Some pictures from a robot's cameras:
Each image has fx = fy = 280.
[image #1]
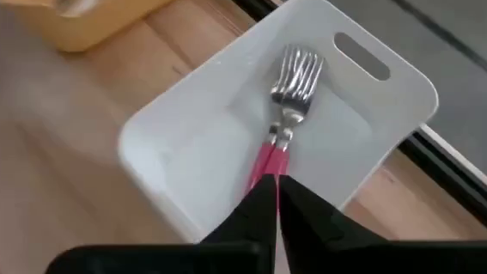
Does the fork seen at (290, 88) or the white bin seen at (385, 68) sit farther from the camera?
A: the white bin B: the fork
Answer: B
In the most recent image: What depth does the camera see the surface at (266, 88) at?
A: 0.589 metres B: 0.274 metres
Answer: B
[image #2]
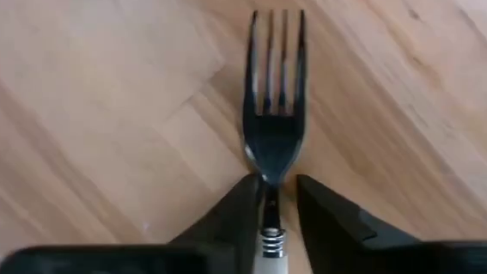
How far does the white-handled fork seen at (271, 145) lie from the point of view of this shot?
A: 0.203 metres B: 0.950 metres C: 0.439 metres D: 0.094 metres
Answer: D
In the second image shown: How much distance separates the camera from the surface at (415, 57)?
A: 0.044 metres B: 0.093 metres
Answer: B
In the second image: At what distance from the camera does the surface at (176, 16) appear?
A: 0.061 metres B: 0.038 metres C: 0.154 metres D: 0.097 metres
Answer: D
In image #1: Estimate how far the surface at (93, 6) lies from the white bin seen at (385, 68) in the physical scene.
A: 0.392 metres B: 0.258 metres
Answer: B
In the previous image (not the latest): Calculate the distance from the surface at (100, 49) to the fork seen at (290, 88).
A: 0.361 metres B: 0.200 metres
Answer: B
